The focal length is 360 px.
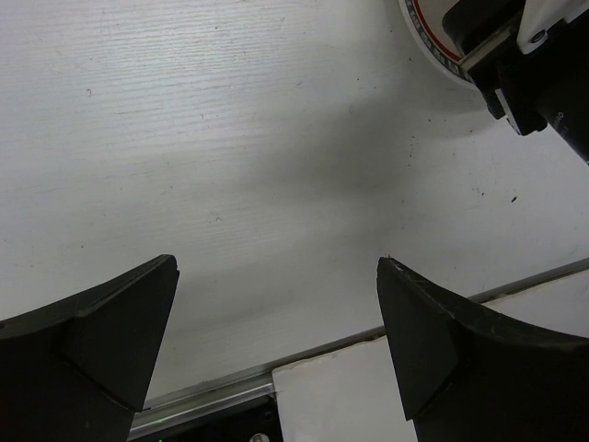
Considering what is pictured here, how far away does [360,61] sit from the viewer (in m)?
0.30

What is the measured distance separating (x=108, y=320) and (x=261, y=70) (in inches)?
9.08

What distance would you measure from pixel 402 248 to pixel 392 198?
0.05 meters

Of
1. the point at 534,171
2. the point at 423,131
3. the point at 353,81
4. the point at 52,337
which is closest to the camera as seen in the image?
the point at 52,337

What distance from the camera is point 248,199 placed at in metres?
0.29

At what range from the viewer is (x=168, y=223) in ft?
0.89

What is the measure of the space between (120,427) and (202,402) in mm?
223

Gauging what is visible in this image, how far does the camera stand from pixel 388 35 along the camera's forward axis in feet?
0.98

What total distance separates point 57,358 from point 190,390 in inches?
9.91

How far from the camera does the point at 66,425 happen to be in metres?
0.08

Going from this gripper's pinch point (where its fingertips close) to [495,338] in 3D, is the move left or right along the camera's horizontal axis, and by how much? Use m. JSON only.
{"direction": "right", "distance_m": 0.044}

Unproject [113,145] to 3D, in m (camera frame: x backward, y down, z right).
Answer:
(-0.252, -0.055, -0.122)

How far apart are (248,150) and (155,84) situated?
81 millimetres

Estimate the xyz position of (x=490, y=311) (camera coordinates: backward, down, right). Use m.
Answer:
(-0.090, 0.022, 0.051)

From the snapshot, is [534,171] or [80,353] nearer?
[80,353]

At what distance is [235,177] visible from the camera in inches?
11.06

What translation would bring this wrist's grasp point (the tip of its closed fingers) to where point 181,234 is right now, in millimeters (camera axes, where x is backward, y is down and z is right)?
(-126, -9, -75)

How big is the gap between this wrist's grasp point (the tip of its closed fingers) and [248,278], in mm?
153

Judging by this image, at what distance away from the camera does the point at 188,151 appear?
0.878 feet

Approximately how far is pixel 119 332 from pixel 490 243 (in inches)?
14.61

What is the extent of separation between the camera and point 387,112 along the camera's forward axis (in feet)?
1.02

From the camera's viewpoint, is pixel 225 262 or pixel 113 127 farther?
pixel 225 262

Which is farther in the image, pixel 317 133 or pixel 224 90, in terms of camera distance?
pixel 317 133

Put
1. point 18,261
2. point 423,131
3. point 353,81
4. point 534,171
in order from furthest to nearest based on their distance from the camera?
point 534,171, point 423,131, point 353,81, point 18,261

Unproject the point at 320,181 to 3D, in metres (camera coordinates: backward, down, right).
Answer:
(-0.303, -0.036, 0.028)

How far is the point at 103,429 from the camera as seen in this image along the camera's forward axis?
0.09m

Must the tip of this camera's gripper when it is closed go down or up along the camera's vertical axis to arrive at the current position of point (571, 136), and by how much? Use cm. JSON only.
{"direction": "up", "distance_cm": 5.2}
